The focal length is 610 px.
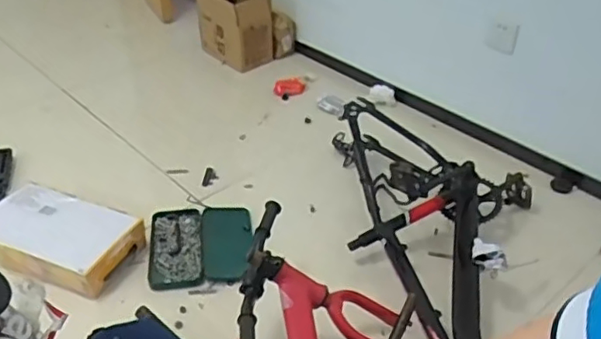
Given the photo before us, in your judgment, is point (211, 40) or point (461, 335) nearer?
point (461, 335)

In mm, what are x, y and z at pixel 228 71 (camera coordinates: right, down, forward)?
(-242, -329, 2050)

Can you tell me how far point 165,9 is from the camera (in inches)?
101.06

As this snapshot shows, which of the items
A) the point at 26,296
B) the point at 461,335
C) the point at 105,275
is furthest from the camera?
the point at 461,335

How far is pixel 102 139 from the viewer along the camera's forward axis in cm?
177.7

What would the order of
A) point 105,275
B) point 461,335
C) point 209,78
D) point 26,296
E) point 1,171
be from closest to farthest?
1. point 26,296
2. point 105,275
3. point 461,335
4. point 1,171
5. point 209,78

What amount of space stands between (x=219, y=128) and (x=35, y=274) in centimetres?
70.5

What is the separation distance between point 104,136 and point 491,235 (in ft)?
3.678

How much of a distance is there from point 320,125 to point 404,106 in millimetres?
285

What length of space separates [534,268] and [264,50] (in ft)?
4.096

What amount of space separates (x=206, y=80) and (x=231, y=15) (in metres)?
0.238

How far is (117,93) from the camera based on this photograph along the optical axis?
6.587 ft

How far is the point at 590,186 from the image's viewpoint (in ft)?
5.194

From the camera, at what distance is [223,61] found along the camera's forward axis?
2.156 metres

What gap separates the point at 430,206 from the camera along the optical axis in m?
1.407

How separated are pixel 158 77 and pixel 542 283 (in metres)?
1.380

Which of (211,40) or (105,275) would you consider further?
(211,40)

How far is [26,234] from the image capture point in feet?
4.675

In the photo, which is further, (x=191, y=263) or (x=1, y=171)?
(x=1, y=171)

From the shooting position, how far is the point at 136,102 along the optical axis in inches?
77.27

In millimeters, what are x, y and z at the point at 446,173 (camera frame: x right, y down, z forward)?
(359, 11, 1500)

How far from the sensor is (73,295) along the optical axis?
133.2cm

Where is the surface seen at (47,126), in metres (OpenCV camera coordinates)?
(-0.727, -0.124, 1.748)
